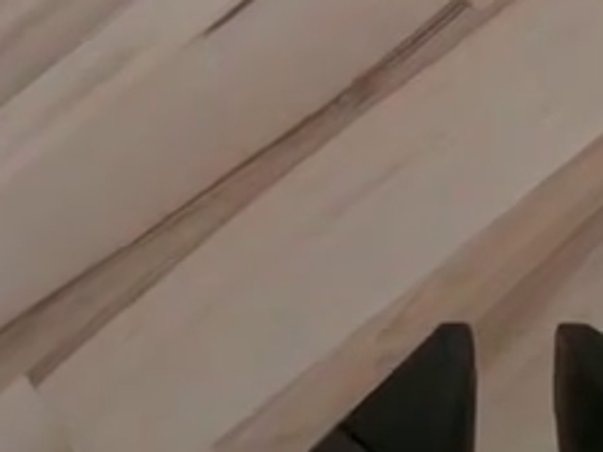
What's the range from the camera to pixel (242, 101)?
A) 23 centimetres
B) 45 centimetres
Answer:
A)
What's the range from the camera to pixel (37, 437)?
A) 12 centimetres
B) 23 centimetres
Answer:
B)
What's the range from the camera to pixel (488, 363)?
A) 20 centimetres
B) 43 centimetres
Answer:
A)
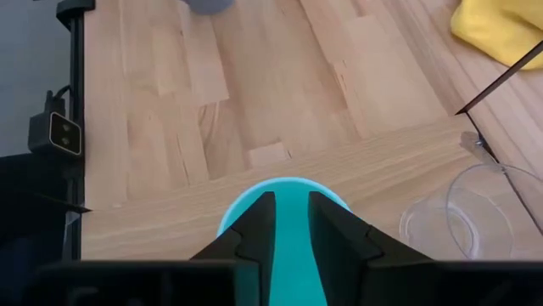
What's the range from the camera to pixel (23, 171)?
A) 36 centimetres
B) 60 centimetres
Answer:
B)
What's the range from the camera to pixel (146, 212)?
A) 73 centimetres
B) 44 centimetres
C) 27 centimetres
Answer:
C)
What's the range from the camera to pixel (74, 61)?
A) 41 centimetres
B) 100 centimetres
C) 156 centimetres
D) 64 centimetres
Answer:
A)
